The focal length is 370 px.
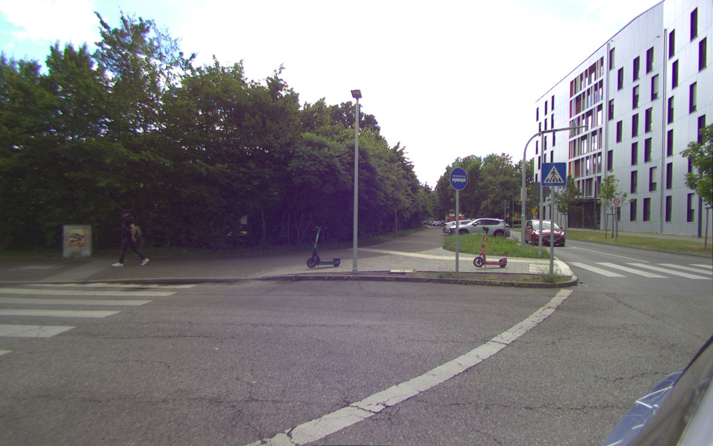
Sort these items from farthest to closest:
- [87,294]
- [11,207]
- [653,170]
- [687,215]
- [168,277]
[653,170]
[687,215]
[11,207]
[168,277]
[87,294]

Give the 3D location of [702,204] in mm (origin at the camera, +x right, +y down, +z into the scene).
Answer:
(26909, -1037, 28332)

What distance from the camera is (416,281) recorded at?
956cm

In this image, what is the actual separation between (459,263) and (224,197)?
32.6 feet

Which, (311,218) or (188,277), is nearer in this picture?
(188,277)

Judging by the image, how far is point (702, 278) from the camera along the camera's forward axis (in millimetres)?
9332

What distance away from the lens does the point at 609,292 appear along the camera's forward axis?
7.85 m

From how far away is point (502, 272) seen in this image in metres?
10.5

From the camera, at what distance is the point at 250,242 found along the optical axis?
18.2m

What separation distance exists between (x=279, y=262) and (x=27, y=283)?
6699mm

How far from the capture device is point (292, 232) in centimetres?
1950

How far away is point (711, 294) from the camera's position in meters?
7.51

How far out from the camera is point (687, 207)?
30.0 meters

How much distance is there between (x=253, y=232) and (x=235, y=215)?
5.26ft

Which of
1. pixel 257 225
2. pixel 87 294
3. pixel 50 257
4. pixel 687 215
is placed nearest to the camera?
pixel 87 294

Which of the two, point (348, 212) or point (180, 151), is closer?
point (180, 151)

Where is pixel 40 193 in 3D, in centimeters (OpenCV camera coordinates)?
(-1202, -95, 1422)

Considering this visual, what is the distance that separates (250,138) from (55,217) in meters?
9.89

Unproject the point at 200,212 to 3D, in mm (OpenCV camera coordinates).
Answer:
(-6495, -259, 15814)

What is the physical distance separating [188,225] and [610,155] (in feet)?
151

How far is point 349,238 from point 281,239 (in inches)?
163

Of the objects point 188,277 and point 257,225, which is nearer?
point 188,277

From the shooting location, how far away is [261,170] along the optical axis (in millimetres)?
15382
